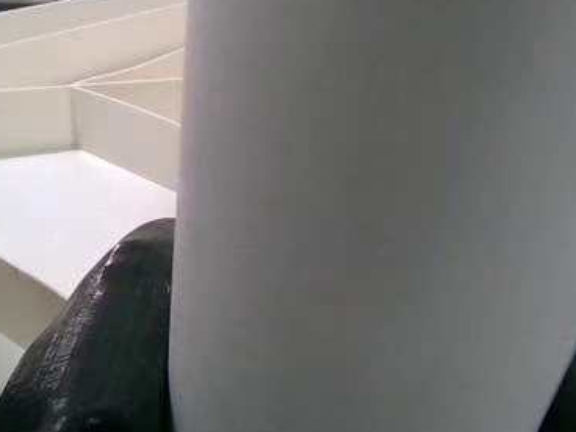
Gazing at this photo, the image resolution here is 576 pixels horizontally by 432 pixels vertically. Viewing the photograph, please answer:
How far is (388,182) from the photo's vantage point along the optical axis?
0.172 feet

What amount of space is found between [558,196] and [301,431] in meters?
0.029

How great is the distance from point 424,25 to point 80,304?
0.043 meters

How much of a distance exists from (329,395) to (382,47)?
0.029 m

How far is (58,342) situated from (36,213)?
219mm

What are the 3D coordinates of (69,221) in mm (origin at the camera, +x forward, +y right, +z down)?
(258, -91, 2)

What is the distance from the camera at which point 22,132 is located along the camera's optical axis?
310 mm

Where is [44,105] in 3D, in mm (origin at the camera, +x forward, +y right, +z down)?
(305, -121, -55)

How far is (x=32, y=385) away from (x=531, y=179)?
4.6 centimetres

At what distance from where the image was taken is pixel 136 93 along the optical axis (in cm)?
33.4

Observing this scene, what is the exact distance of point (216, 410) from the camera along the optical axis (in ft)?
0.186

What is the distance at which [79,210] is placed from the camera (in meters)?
0.266

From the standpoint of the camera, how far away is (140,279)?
66 mm

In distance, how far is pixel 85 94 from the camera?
0.992ft

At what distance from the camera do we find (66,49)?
15.87 inches

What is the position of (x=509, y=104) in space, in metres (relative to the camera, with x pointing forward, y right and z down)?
(0.049, 0.017, -0.009)

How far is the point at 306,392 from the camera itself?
54mm
